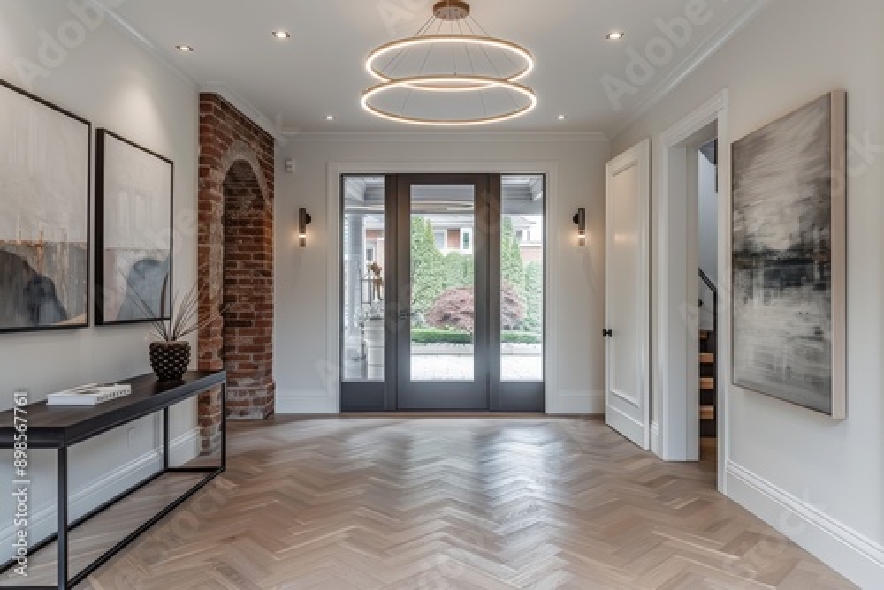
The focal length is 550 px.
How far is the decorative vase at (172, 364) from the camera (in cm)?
330.9
